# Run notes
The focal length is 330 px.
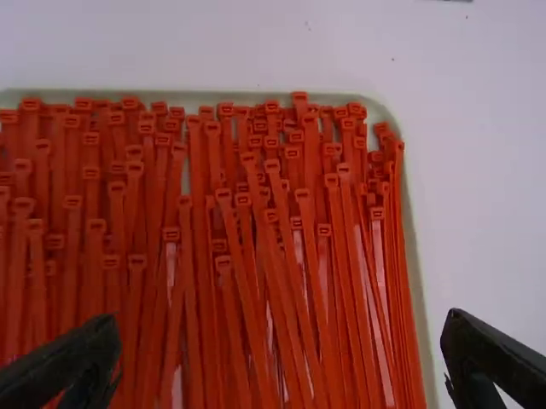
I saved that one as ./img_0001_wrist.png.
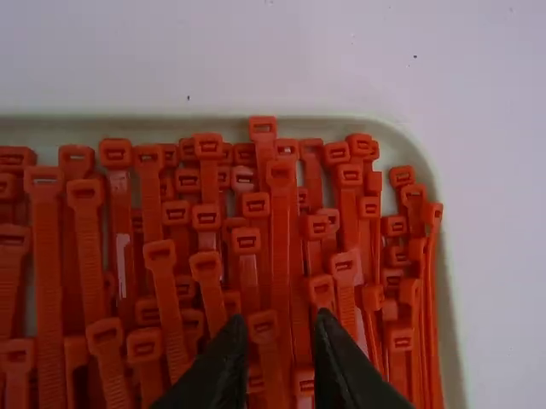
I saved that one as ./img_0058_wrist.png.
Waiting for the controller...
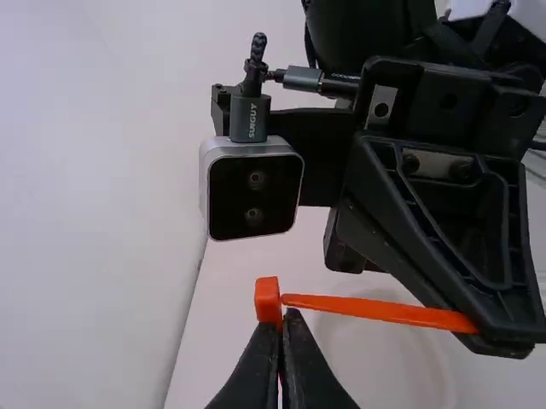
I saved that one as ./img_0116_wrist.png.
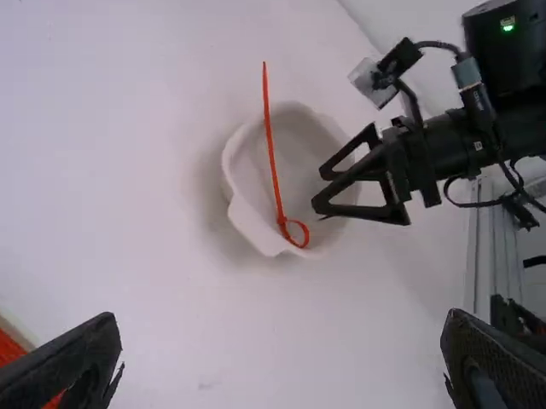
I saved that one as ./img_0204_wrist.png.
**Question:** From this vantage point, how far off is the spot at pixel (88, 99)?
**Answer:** The camera is 28.3cm from the spot at pixel (88, 99).

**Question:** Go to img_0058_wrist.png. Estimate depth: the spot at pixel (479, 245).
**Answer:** That's 15.3cm.

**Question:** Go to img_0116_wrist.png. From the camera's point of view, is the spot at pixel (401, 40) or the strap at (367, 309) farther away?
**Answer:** The spot at pixel (401, 40) is the farther one.

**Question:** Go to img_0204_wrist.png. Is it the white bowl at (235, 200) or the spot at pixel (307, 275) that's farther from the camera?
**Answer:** The spot at pixel (307, 275) is the farther one.

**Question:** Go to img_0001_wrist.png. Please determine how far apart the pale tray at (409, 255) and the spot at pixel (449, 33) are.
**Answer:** I get 18.8cm.

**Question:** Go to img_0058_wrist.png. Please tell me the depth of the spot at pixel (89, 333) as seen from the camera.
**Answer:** Approximately 9.4cm.

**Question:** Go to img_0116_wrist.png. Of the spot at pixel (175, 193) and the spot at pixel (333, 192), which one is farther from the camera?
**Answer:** The spot at pixel (175, 193) is more distant.

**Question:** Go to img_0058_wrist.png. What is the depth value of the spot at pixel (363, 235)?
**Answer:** I'd estimate 12.5cm.

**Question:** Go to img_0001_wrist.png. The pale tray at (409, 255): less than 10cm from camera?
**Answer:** No.

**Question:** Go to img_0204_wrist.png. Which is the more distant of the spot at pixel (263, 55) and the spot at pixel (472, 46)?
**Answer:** The spot at pixel (263, 55) sits farther back.

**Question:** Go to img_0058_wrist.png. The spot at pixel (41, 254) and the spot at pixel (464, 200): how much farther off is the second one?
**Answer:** The spot at pixel (464, 200) is farther by 6.0cm.

